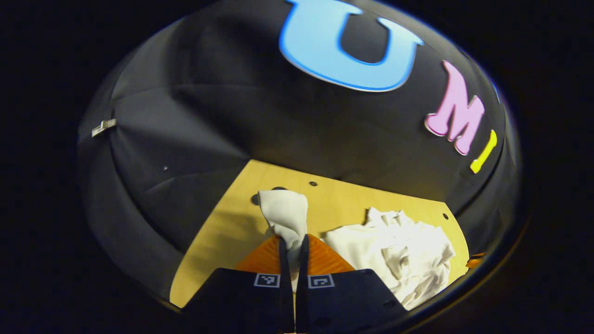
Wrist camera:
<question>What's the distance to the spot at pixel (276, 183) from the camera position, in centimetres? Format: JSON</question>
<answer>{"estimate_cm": 46.0}</answer>
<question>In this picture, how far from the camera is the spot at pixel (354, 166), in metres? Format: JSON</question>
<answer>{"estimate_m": 0.463}</answer>
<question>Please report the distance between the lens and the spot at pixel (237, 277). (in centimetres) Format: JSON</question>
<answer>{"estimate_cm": 5.6}</answer>
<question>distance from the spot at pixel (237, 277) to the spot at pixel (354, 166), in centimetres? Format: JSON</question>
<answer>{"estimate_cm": 47.0}</answer>
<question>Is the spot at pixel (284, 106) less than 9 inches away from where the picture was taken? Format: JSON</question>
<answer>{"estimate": false}</answer>
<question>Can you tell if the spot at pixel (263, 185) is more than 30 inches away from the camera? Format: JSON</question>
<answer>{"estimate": false}</answer>
